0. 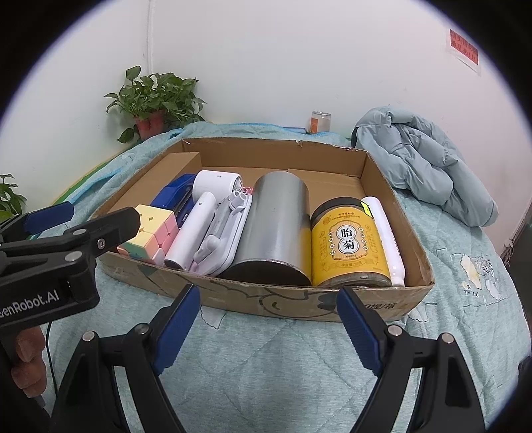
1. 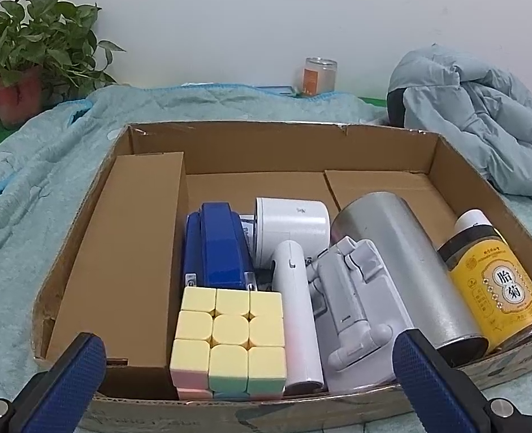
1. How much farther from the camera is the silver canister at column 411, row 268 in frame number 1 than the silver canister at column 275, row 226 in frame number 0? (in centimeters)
4.3 centimeters
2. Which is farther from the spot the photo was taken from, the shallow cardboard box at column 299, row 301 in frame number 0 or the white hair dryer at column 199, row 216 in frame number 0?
The white hair dryer
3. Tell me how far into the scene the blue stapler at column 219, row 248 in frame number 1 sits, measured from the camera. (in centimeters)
24.1 centimeters
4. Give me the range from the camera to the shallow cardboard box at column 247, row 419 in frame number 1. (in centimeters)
18.3 centimeters
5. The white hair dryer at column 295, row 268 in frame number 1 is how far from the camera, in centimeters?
24.3 centimeters
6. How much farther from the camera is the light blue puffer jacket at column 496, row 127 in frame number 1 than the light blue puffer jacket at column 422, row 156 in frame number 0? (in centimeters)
11.1 centimeters
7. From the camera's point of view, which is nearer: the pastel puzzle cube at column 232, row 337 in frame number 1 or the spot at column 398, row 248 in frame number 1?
The pastel puzzle cube at column 232, row 337 in frame number 1
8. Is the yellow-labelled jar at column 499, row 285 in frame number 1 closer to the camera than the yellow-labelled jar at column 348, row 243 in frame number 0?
No
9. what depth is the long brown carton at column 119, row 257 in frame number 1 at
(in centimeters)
25.0 centimeters
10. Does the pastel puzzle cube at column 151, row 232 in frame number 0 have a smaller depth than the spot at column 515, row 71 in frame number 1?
Yes
